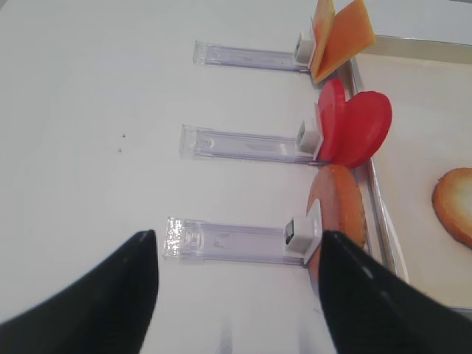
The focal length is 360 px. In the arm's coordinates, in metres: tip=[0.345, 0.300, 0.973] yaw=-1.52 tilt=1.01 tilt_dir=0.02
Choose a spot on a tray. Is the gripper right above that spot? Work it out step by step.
Tray: at (413, 221)
Going straight down, the gripper lands at: (224, 351)
Error right in the picture ≈ 0.188 m
Error up in the picture ≈ 0.117 m
Picture right, in the arm's axes = (cos(yaw), sin(yaw)) = (cos(-1.52), sin(-1.52)) = (0.051, -0.999)
Picture up, in the arm's axes = (-sin(yaw), cos(yaw)) = (0.999, 0.051)
Move = error right · picture right + error up · picture up = 0.188 · (0.051, -0.999) + 0.117 · (0.999, 0.051) = (0.126, -0.182) m
Goal = tip + move = (0.345, 0.300) + (0.126, -0.182) = (0.471, 0.118) m
Length of the move = √(0.126² + (-0.182)²) = 0.221 m
Lined up (within 0.02 m)? 0.221 ≥ 0.02, so no
